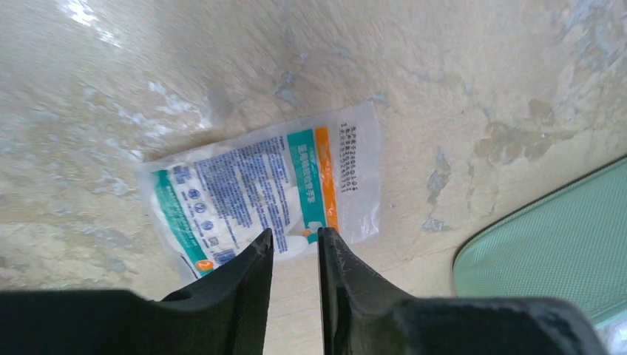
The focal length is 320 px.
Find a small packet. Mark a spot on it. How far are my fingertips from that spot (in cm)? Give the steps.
Where the fingertips would meet: at (301, 234), depth ~ 14.8 cm
Small packet: at (286, 179), depth ~ 17.7 cm
Ahead = object depth - fingertip depth = 17.7 - 14.8 = 2.9 cm
Right of the fingertips ~ -1.0 cm
Down from the fingertips ~ -2.6 cm
Distance = sqrt(ahead**2 + right**2 + down**2) = sqrt(2.9**2 + (-1.0)**2 + (-2.6)**2) = 4.0 cm
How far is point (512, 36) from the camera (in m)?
0.16
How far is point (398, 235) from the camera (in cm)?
22.2
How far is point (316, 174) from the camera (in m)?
0.18
